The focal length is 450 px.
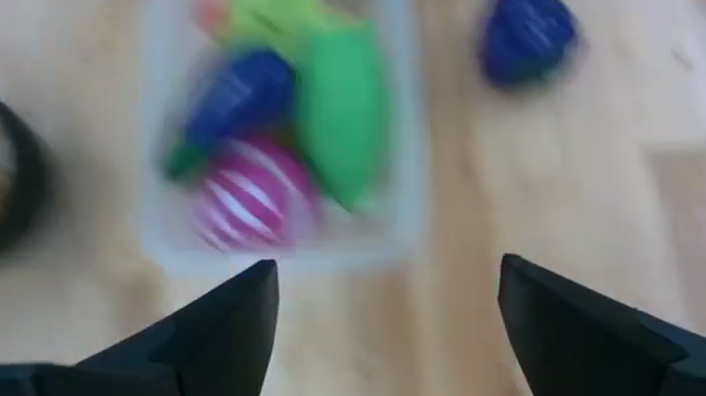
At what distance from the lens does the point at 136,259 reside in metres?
0.235

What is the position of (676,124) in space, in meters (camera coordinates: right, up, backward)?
(0.177, 0.040, -0.245)

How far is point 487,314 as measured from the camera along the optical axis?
22.6 cm

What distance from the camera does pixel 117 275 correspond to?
0.765 feet

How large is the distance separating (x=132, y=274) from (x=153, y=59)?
124mm

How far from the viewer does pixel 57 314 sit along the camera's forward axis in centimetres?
23.0

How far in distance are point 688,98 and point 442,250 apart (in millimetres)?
163

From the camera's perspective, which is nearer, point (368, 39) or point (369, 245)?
point (368, 39)

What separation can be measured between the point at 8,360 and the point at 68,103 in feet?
0.470

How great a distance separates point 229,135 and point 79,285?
12.7 cm

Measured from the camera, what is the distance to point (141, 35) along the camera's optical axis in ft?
0.862

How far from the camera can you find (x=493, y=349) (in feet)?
0.731

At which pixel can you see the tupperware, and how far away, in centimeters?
(402, 154), 24.5 centimeters

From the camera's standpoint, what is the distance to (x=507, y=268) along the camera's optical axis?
0.340 feet

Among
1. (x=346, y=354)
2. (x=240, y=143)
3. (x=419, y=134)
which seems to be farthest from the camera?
(x=419, y=134)

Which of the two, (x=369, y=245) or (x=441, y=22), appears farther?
(x=441, y=22)

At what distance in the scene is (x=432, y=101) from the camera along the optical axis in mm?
251

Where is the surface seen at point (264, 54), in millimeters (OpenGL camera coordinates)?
(-37, 61, -188)
